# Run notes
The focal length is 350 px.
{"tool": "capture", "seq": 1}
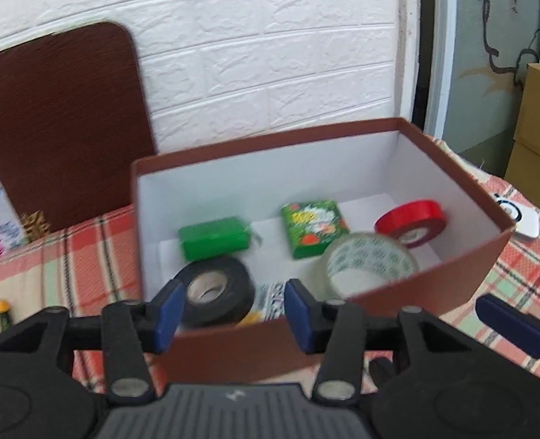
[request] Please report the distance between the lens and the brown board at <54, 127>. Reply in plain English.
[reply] Depth: 333mm.
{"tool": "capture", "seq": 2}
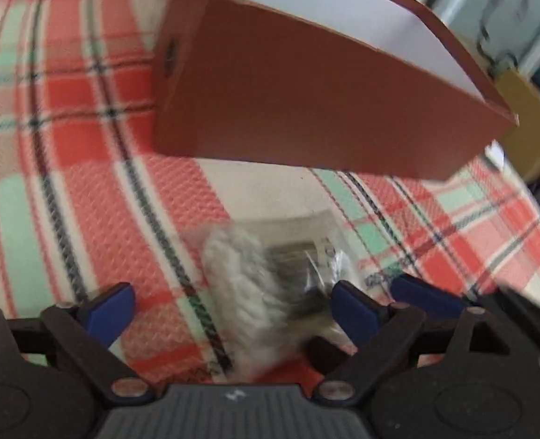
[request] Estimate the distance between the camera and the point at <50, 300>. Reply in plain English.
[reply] That's 125mm.
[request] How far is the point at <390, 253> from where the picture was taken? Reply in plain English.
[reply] About 226mm.
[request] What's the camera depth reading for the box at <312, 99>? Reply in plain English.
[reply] It's 177mm away.
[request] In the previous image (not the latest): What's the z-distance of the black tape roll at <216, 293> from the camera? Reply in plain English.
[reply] Roughly 287mm from the viewpoint.
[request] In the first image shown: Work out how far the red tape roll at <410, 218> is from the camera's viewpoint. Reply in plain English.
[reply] Maybe 299mm.
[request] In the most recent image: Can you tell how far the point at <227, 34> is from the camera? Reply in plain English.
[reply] 131mm.
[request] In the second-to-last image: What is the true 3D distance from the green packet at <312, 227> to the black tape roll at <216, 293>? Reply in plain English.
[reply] Just about 121mm.
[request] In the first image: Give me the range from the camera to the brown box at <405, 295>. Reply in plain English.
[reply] Maybe 215mm.
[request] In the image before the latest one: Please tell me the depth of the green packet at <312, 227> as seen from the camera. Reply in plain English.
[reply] The green packet at <312, 227> sits about 351mm away.
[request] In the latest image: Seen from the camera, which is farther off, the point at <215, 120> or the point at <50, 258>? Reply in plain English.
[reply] The point at <215, 120> is more distant.
